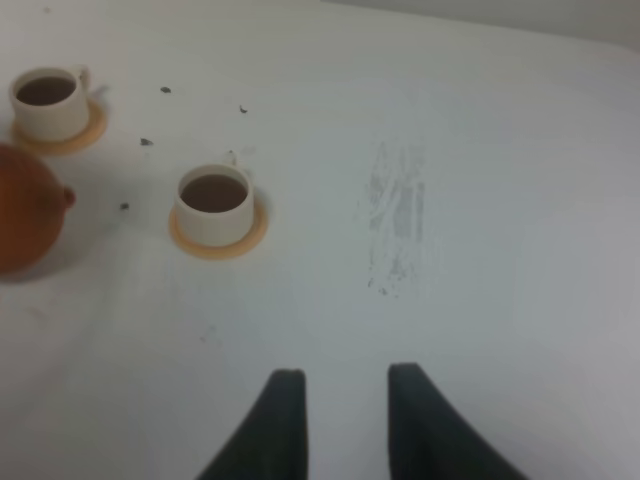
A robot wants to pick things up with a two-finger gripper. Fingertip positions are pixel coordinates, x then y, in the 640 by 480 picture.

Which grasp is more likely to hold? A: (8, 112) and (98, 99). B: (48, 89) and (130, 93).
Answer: A

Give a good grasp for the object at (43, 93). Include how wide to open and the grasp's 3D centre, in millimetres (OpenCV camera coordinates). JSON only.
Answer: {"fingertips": [[2, 125], [102, 105]], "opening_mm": 79, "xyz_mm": [-222, -105, 510]}

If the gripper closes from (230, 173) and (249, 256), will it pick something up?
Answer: Yes

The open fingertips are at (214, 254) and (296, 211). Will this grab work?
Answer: No

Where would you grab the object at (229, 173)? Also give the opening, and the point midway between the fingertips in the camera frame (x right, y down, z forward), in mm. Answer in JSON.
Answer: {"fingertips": [[162, 218], [266, 212]], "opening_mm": 77, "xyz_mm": [-80, -19, 458]}

